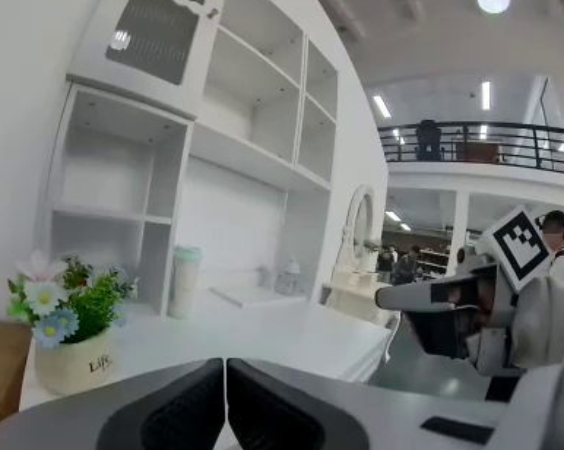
<question>Any idea how far point (124, 288) is from point (222, 190)?
A. 93.0 centimetres
B. 62.6 centimetres</question>
<answer>B</answer>
<question>Please give distance of point (67, 133) from point (269, 94).
A. 42.4 centimetres
B. 24.2 centimetres
C. 13.8 centimetres
D. 74.4 centimetres</question>
<answer>D</answer>
<question>Checking: how far is point (67, 133) from my camera right now?
A. 64.0 centimetres
B. 30.6 centimetres</question>
<answer>B</answer>
<question>Find the distance between point (222, 190) and the camera.
A. 23.2 centimetres
B. 85.0 centimetres
C. 44.5 centimetres
D. 162.7 centimetres</question>
<answer>B</answer>
<question>How far into the scene is point (124, 288), counting from the camera?
A. 42.7 centimetres
B. 27.0 centimetres
C. 17.1 centimetres
D. 67.6 centimetres</question>
<answer>B</answer>
<question>Estimate depth: point (269, 94).
A. 125.5 centimetres
B. 85.3 centimetres</question>
<answer>B</answer>
